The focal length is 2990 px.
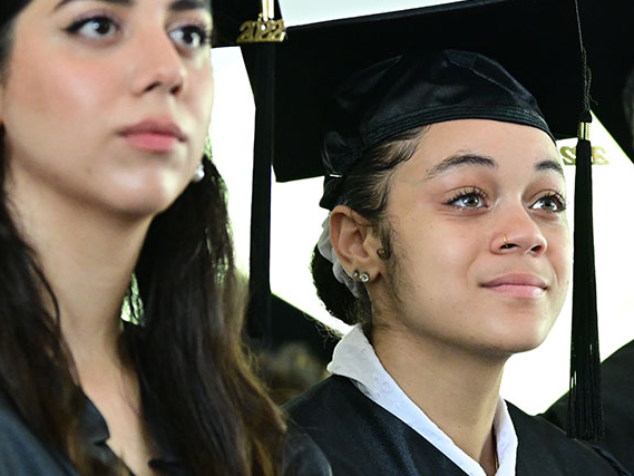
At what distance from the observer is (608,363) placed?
6.03 m

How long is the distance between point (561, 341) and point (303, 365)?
178 cm

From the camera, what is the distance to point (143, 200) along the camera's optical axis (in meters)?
3.59

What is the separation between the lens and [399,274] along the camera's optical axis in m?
4.78

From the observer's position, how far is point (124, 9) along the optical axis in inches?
144

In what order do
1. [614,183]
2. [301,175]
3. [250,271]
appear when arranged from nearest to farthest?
[250,271] < [301,175] < [614,183]

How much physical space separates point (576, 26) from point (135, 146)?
1.69 meters

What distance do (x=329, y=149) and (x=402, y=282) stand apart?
440mm

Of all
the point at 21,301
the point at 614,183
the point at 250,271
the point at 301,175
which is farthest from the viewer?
the point at 614,183

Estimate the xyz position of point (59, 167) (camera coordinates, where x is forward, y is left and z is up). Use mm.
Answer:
(3553, 305, 83)

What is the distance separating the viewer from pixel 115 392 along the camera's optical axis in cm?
385

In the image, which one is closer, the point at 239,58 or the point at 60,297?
the point at 60,297

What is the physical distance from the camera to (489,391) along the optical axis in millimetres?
4815

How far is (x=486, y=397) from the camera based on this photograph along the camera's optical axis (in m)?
4.82

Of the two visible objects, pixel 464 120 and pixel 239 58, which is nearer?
pixel 464 120

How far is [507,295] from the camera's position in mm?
4572

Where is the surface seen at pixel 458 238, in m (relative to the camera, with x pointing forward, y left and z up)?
(4.65, -0.22, 0.00)

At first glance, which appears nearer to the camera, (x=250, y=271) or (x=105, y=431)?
(x=105, y=431)

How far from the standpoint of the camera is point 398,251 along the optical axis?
4.79 meters

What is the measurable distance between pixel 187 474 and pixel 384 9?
5738mm

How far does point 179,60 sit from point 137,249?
0.26m

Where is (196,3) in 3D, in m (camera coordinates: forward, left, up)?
(3.82, 0.15, 0.30)

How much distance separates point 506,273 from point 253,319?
0.49 meters
